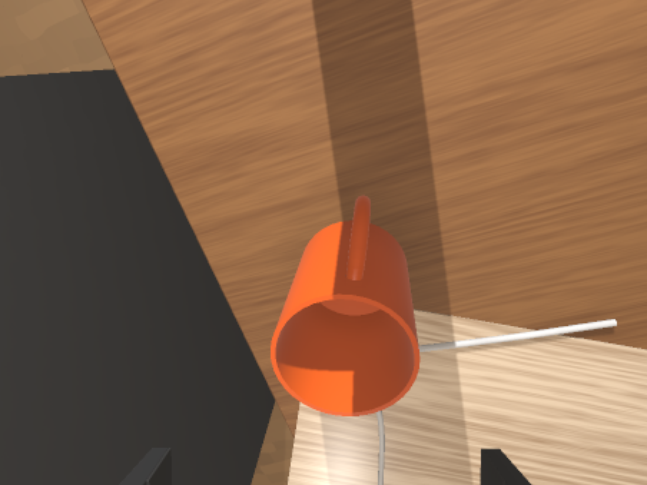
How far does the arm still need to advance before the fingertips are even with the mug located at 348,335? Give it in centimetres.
About 19.5 cm, forward only.

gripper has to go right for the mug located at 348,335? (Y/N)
Y

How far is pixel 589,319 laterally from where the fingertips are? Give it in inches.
That's 8.3 in to the right.

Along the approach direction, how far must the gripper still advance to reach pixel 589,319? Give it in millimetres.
Pixel 589,319 is 208 mm ahead.

